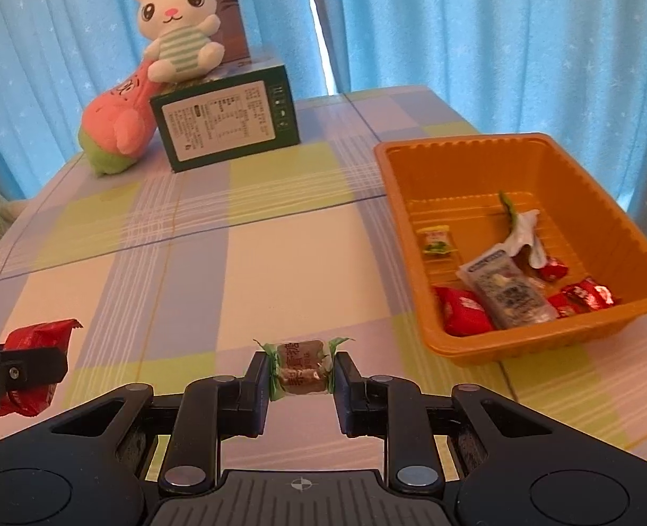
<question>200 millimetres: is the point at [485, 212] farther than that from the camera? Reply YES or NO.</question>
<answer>YES</answer>
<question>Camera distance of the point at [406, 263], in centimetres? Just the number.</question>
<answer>27.8</answer>
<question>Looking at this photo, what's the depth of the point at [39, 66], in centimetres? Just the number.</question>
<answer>83.5</answer>
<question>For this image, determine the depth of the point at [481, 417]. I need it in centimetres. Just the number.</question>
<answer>7.4</answer>
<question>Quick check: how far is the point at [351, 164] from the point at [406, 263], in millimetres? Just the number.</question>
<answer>275</answer>
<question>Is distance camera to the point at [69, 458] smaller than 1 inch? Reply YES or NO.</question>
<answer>NO</answer>
